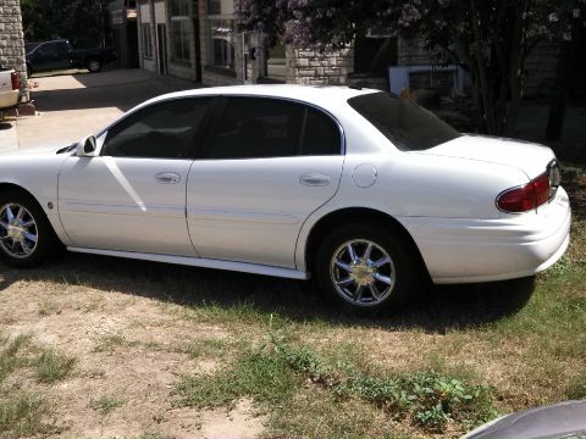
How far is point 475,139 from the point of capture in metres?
5.32

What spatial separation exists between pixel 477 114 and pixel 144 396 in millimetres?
5621

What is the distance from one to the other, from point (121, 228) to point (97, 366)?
1.43 metres

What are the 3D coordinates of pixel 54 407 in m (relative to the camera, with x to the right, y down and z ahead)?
(-1.21, 0.96, 3.81)

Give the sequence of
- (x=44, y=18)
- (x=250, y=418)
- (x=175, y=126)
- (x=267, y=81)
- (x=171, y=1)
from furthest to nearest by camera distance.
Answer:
(x=44, y=18) > (x=171, y=1) > (x=267, y=81) > (x=175, y=126) > (x=250, y=418)

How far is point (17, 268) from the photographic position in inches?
238

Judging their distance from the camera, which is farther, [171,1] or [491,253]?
[171,1]

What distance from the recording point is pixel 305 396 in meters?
3.76

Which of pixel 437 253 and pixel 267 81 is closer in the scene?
pixel 437 253

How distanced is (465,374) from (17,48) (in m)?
16.8

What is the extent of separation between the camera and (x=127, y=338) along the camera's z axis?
182 inches

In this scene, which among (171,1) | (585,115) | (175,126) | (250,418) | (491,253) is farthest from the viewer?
(171,1)

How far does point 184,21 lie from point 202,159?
20289 millimetres

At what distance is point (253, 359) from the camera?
13.6 feet

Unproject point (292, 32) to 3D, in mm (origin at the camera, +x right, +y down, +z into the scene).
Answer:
(-5, -1793, 7103)

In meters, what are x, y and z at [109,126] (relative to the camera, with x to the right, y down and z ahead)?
(-1.38, -0.70, 5.64)

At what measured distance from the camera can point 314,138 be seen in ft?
16.0

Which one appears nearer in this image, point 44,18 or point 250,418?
point 250,418

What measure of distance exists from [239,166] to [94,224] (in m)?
1.33

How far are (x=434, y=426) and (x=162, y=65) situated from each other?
2675cm

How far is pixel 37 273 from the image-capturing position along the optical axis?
19.5 feet

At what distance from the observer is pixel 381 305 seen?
4681mm

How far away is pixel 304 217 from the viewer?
4.75 meters
